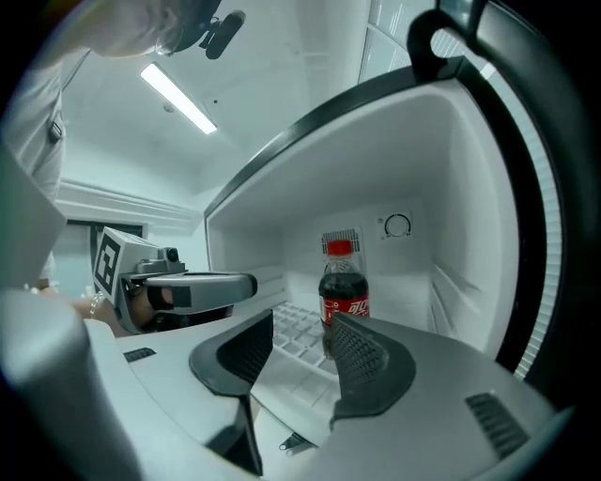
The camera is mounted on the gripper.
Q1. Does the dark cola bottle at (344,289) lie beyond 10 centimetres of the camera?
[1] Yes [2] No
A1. [1]

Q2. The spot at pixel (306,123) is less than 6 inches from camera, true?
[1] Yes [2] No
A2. [1]

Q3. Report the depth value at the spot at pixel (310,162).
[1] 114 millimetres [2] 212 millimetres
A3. [1]

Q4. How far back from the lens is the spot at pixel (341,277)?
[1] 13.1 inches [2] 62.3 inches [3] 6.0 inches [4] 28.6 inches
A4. [3]

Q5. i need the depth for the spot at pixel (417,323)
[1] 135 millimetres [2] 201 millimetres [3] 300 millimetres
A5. [2]

